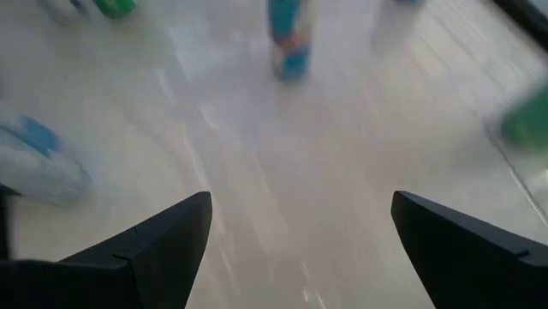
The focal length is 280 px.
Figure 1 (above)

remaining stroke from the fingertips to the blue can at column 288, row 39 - 243 mm
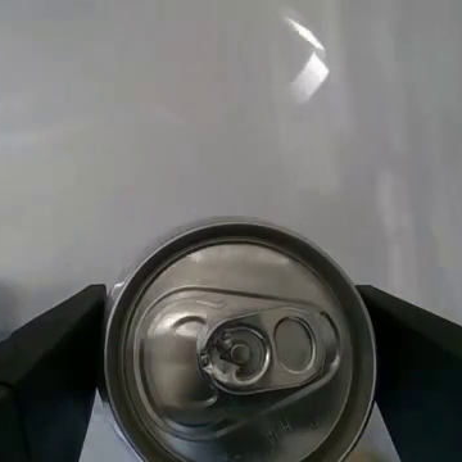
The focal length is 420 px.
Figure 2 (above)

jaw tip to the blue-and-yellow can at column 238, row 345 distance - 25 mm
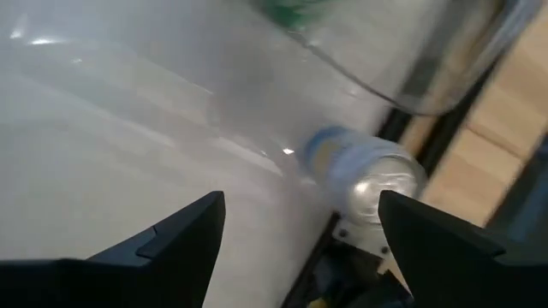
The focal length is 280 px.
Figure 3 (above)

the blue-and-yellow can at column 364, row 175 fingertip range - 97 mm
